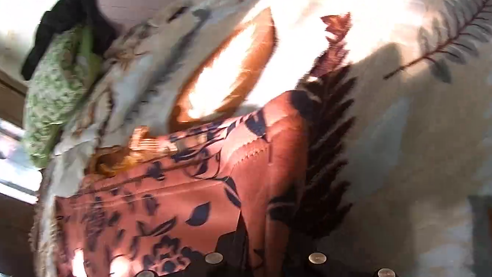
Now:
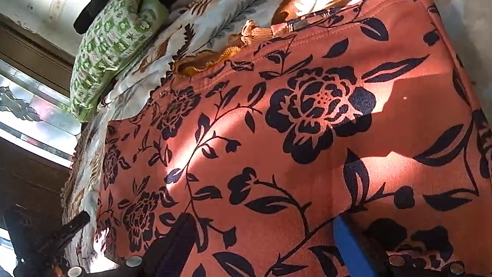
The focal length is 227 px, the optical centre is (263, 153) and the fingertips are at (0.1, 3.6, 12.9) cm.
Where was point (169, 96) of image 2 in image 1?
[89, 196]
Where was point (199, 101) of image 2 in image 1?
[105, 225]
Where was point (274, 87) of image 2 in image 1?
[144, 250]
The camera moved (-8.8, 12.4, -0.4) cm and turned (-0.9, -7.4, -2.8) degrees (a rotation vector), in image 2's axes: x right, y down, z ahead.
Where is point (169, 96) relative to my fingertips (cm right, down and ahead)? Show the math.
In image 1: (89, 196)
Lens distortion: too large to triangulate
Depth by eye ≈ 28.6 cm
Right of the camera ≈ -12.9 cm
Down from the camera ≈ -8.0 cm
Offset = (right, down, depth) - fingertips = (-12.9, -8.0, 28.6) - (0.1, 3.6, 12.9) = (-13.0, -11.6, 15.7) cm
Would the fingertips close on that exact spot? no
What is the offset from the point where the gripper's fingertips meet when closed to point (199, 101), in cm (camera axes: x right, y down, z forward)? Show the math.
In image 1: (105, 225)
Lens distortion: too large to triangulate
Depth by eye ≈ 22.6 cm
Right of the camera ≈ -6.6 cm
Down from the camera ≈ -5.5 cm
Offset = (right, down, depth) - fingertips = (-6.6, -5.5, 22.6) - (0.1, 3.6, 12.9) = (-6.7, -9.1, 9.7) cm
Would the fingertips close on that exact spot? no
